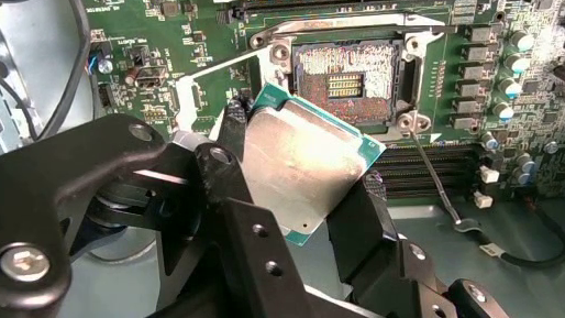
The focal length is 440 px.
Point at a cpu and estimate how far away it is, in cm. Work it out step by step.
Position in the image: (307, 161)
Opposite edges: (251, 117), (342, 197)
Size in pixels = √((342 - 251)² + (197 - 117)²) = 121 px
True size ≈ 4.2 cm
Depth = focal length × true size / size in pixels = 440 × 4.2 / 121 = 15.3 cm
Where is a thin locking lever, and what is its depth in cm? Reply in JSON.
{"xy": [444, 197], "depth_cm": 28.0}
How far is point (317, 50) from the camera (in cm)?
23.3
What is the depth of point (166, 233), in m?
0.115
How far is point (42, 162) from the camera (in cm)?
8.4
